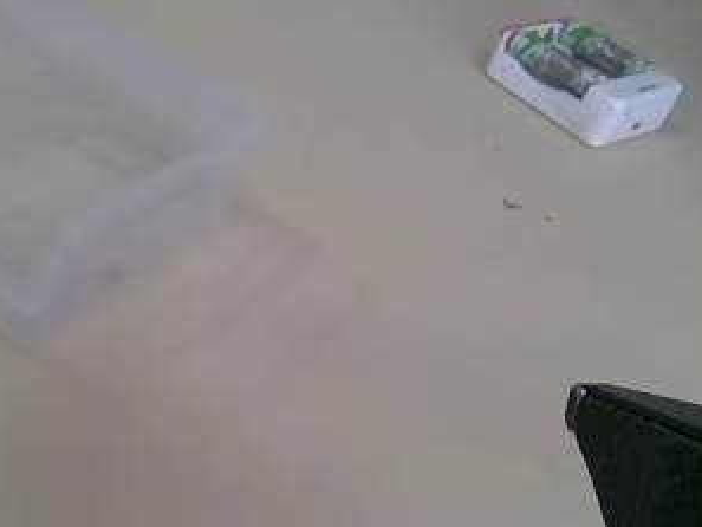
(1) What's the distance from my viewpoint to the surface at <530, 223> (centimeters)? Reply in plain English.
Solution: Relative to the camera, the surface at <530, 223> sits at a depth of 39.2cm.
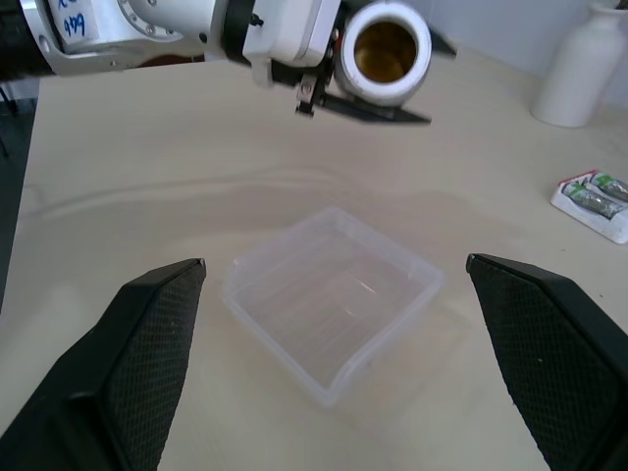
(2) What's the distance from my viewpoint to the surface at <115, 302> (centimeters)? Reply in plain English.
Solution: Relative to the camera, the surface at <115, 302> sits at a depth of 7.1cm.
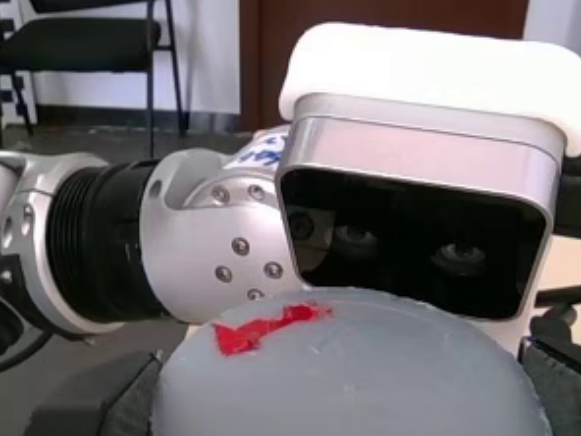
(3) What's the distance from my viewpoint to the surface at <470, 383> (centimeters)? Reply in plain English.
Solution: Relative to the camera, the surface at <470, 383> sits at a depth of 9.4cm.
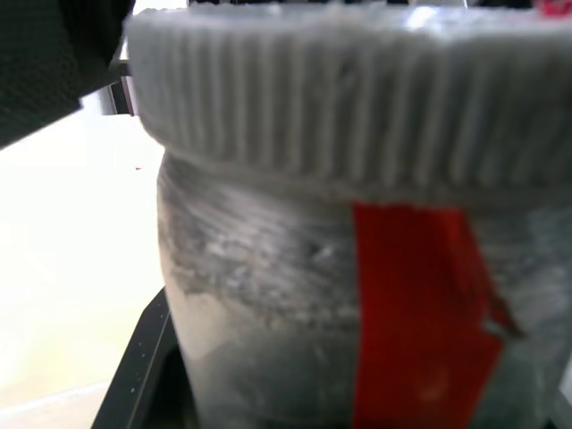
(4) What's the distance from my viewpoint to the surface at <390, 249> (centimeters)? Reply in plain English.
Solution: Relative to the camera, the surface at <390, 249> sits at a depth of 5.3cm.
